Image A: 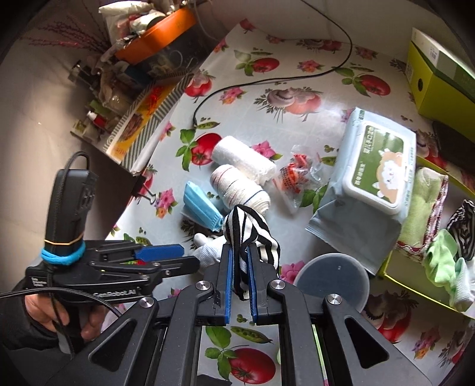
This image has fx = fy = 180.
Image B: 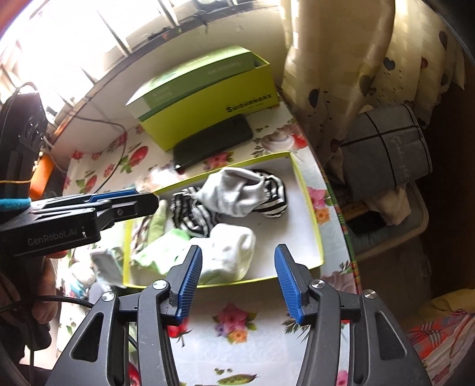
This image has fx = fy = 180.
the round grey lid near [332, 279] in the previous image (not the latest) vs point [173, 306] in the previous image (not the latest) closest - Point [173, 306] in the previous image (not the latest)
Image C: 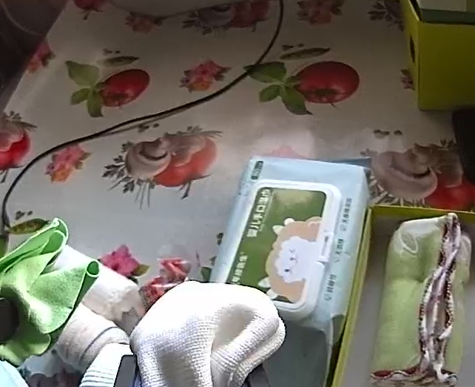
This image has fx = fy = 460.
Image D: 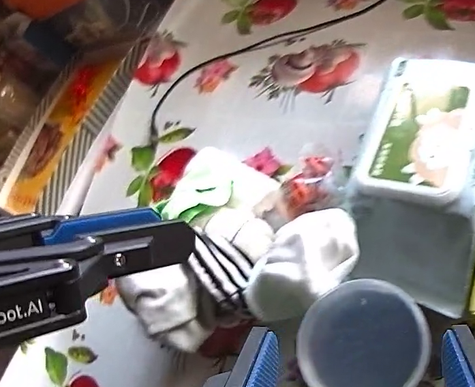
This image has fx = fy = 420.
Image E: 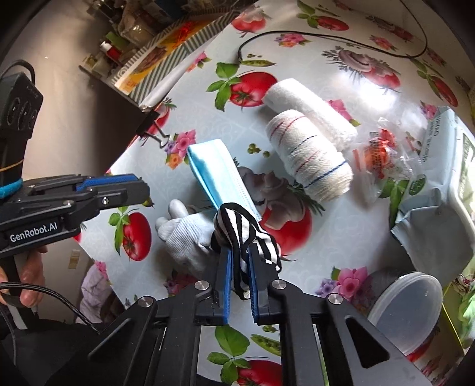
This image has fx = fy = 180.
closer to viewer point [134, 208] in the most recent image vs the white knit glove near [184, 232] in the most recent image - The white knit glove near [184, 232] in the most recent image
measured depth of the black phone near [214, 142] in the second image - 32.4 cm
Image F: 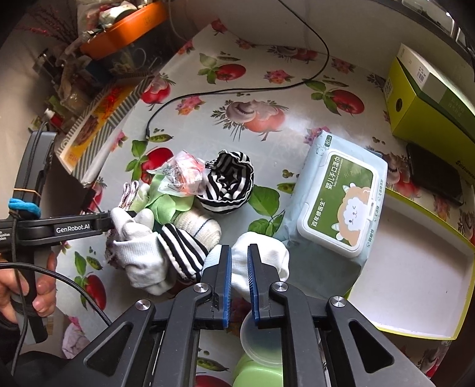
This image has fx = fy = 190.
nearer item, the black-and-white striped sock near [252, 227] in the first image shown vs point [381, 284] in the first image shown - The black-and-white striped sock near [252, 227] in the first image shown
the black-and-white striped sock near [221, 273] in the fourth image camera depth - 27.4 cm
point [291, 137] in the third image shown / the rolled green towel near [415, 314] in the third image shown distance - 21.4 cm
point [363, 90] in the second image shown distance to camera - 22.3 cm
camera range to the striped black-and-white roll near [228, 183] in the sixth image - 21.3 cm
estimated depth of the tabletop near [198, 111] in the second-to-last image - 22.3 cm
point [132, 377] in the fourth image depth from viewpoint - 34.5 cm
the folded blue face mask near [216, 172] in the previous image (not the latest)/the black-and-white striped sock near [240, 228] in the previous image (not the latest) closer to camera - The black-and-white striped sock
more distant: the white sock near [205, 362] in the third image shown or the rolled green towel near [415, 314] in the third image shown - The rolled green towel
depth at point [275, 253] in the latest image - 14.2 cm
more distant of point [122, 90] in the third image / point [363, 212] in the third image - Point [122, 90] in the third image
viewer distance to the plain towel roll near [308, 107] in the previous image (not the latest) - 14.7 cm
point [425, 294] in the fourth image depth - 21.9 cm
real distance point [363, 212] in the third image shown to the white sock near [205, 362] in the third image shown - 21.2 cm
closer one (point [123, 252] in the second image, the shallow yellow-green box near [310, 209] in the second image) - The shallow yellow-green box near [310, 209] in the second image
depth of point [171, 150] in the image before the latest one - 22.5 cm
